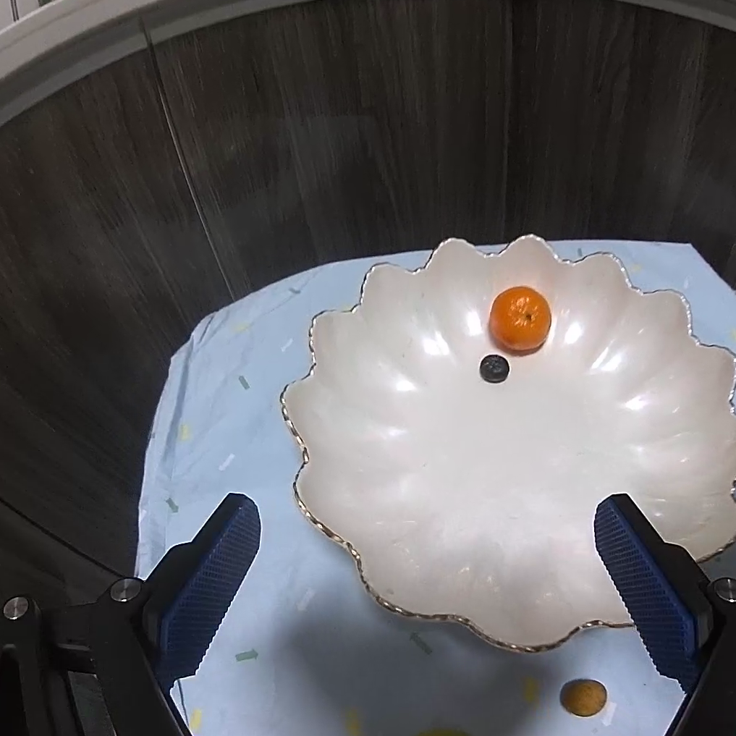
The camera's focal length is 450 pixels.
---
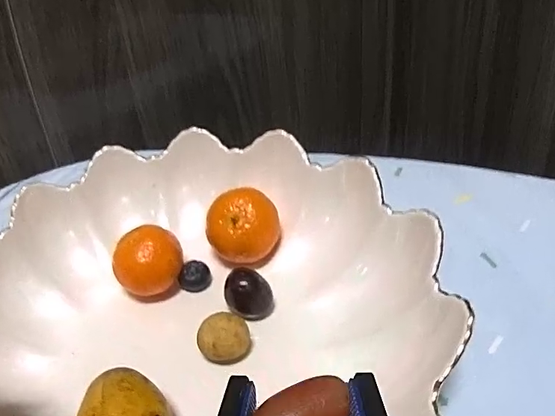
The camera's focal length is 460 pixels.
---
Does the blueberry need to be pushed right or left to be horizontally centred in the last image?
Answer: Right
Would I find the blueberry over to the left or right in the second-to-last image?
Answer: Right
